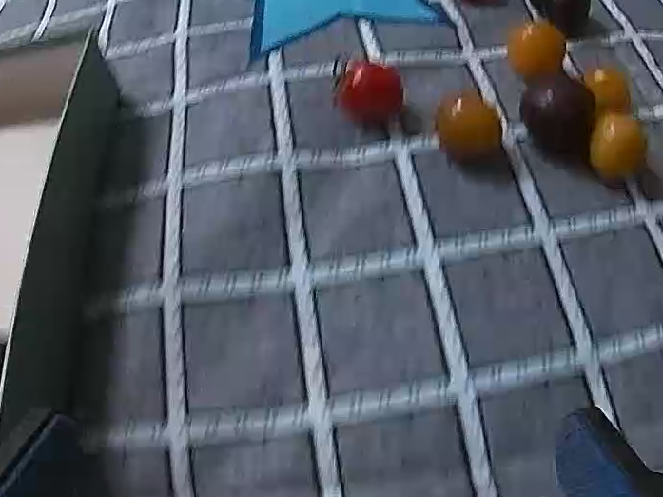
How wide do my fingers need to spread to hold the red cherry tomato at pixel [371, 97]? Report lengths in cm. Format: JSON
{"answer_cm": 2.3}
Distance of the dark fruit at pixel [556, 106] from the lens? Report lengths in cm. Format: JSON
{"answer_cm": 18.0}
